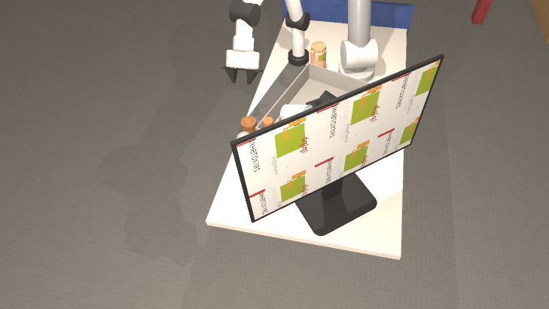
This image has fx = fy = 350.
Query: the depth at the monitor located at (333, 149)?
[1] 0.10m
[2] 0.86m
[3] 0.21m
[4] 0.42m
Result: 2
Query: What distance is the cylinder located at (248, 123) from the camera at?
[1] 1.22m
[2] 2.23m
Result: 1
Query: Has pixel (326, 77) got more than 0.92m of space between it and the camera?
[1] No
[2] Yes
Result: 2
